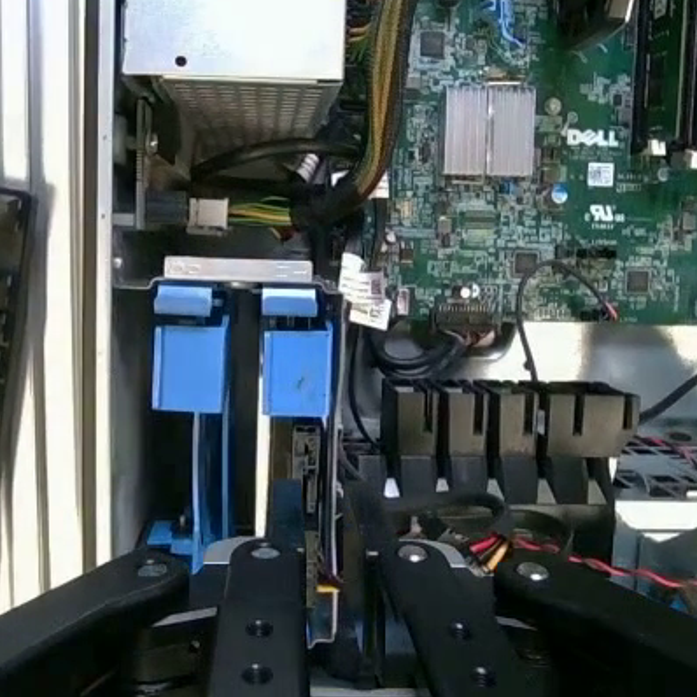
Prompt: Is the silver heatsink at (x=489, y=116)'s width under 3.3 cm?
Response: No.

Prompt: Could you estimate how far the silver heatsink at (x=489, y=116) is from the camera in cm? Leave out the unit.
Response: 33.5

